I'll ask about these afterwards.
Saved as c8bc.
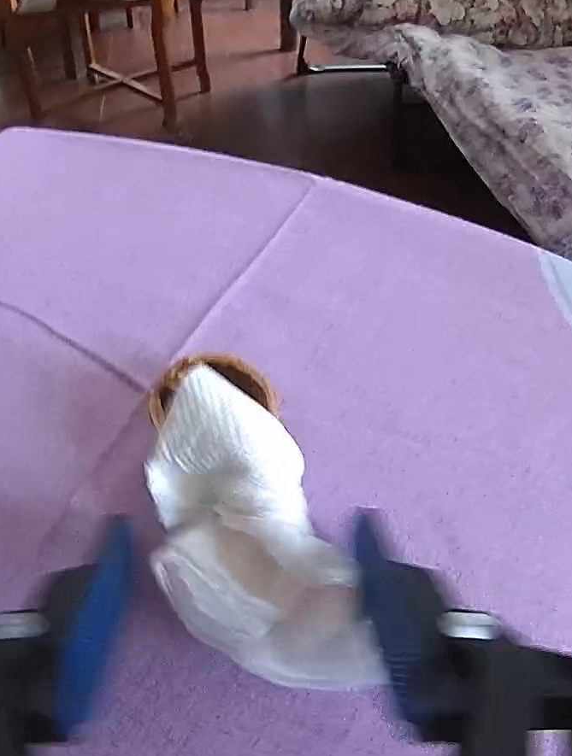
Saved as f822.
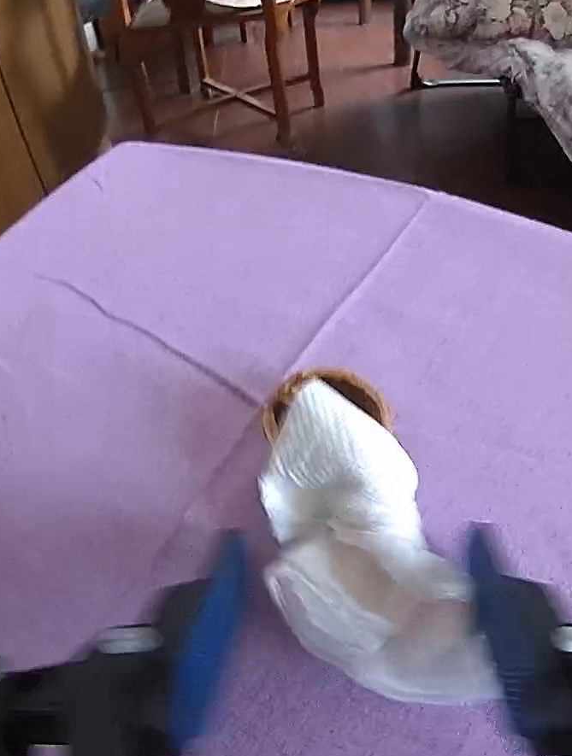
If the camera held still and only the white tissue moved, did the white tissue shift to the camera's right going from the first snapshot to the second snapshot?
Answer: Yes
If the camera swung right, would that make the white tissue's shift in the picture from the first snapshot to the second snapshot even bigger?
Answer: No
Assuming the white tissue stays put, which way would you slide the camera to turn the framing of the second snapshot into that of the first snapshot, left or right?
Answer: Right
